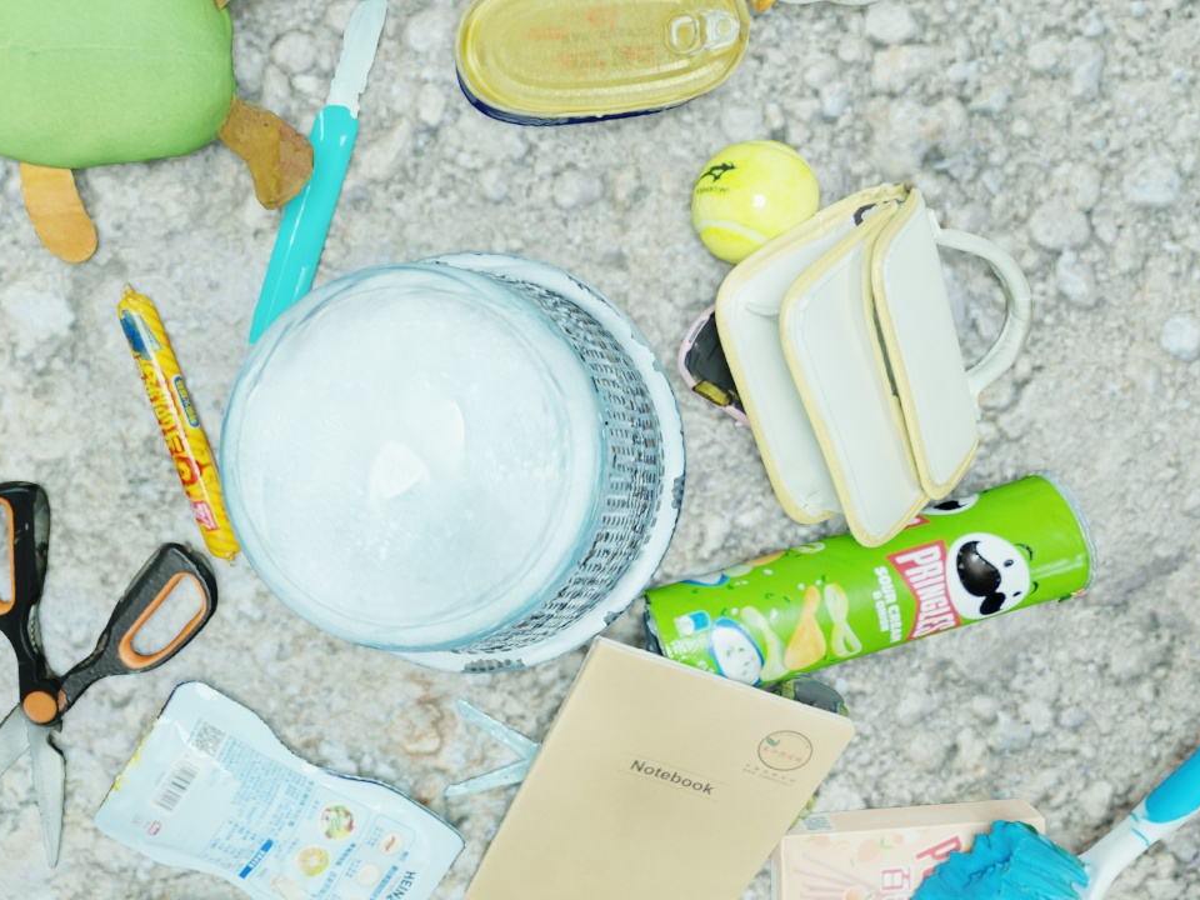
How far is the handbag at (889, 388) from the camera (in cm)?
59.2
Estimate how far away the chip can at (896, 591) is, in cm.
62.9
